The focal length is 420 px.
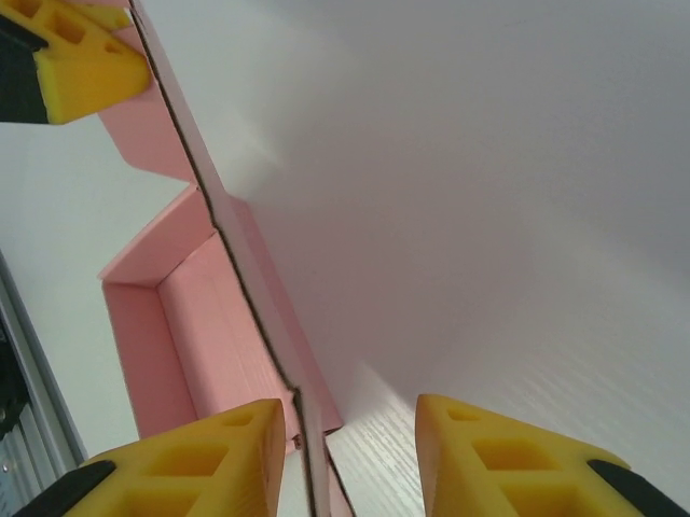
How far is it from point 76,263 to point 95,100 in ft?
0.927

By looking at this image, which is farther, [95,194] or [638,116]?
[95,194]

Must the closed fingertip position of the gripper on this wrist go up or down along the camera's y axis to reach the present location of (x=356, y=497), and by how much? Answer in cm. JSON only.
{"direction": "down", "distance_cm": 8.3}

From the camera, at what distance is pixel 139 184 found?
1.101 feet

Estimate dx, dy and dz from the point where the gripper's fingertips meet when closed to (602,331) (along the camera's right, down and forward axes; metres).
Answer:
(0.095, -0.008, 0.064)

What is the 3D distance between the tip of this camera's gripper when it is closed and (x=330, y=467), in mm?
142

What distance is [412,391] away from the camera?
7.74 inches

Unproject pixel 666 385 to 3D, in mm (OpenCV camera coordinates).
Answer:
(112, 45, 146)

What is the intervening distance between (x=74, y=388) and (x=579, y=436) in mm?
384

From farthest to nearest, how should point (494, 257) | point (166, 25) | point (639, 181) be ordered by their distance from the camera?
point (166, 25) → point (494, 257) → point (639, 181)

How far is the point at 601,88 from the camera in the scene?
0.166 metres

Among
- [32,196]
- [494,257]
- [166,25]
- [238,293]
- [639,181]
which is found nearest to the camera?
[639,181]

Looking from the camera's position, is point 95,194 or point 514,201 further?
point 95,194

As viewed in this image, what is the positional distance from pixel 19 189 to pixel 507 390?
536mm

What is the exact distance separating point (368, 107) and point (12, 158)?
1.567ft

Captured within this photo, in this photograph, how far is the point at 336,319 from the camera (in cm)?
22.3

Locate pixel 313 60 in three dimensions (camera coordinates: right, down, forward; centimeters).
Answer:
(-2.0, -11.7, 25.0)

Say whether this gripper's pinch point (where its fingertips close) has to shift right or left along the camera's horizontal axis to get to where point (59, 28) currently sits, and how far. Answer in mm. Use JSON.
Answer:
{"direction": "left", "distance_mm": 103}

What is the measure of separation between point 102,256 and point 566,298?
351mm

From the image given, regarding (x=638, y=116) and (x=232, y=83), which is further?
(x=232, y=83)

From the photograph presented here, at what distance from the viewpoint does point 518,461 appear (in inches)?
2.85

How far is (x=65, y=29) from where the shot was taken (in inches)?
5.86

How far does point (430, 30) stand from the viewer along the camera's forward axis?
0.687 ft

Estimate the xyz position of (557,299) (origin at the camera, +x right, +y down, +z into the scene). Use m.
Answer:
(0.084, 0.017, 0.167)

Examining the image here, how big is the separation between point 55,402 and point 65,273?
117mm

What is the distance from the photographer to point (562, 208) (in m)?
0.170

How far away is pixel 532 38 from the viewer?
18.3 centimetres
